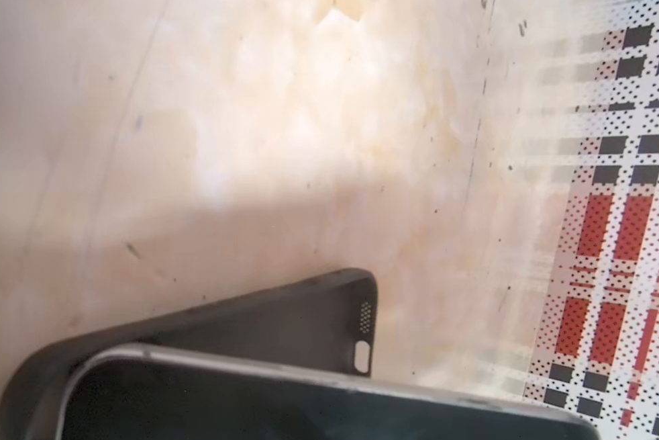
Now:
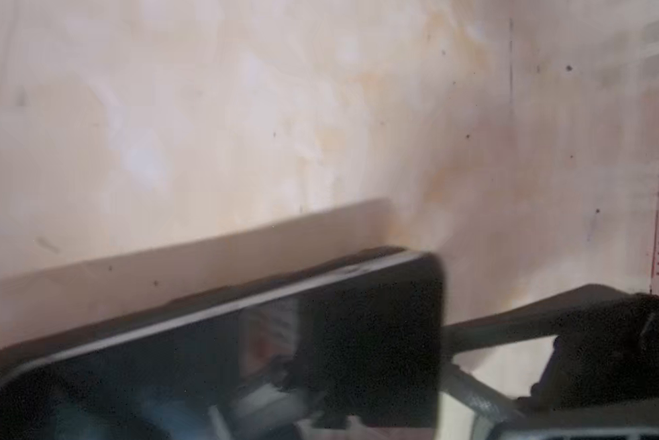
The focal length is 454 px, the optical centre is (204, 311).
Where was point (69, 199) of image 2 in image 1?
[156, 214]
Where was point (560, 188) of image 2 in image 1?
[487, 264]
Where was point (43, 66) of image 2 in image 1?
[159, 96]
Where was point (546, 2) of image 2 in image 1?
[504, 110]
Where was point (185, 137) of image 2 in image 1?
[247, 176]
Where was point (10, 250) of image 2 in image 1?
[105, 251]
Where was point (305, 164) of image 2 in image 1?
[324, 214]
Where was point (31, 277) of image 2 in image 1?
[116, 277]
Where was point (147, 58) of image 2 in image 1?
[234, 104]
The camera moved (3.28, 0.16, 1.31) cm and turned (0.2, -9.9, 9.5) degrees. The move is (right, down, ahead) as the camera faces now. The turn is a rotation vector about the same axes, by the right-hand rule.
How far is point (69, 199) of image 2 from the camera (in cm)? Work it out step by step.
Same point in image 1: (156, 214)
Lens distortion: small, but non-square pixels can throw off triangulation
Estimated depth ≈ 9.7 cm
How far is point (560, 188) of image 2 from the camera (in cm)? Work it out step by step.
Same point in image 1: (487, 264)
Lens distortion: small, but non-square pixels can throw off triangulation
Estimated depth ≈ 27.2 cm
